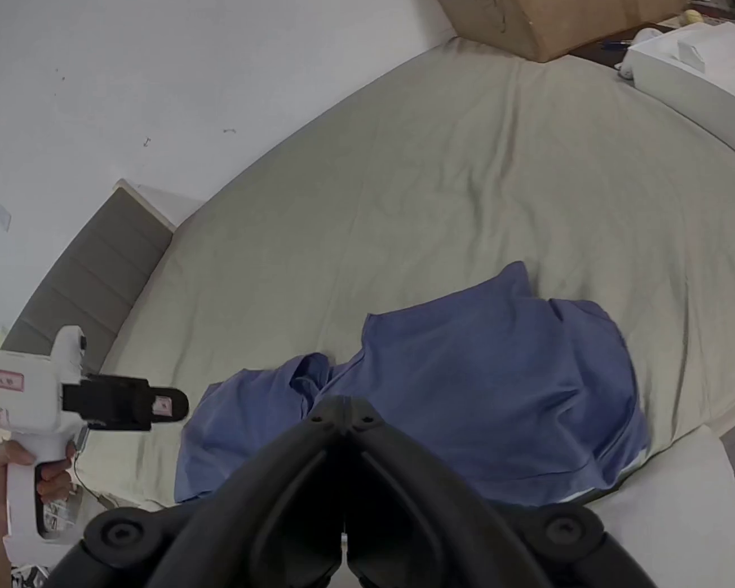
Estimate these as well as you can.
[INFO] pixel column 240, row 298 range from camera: 51.9 centimetres
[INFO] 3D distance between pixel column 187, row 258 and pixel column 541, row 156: 94.5 centimetres
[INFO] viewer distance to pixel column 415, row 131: 53.5 centimetres
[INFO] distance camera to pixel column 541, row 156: 32.6 centimetres
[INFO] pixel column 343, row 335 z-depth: 34.2 centimetres
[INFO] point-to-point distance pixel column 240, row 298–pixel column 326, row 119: 72.6 centimetres
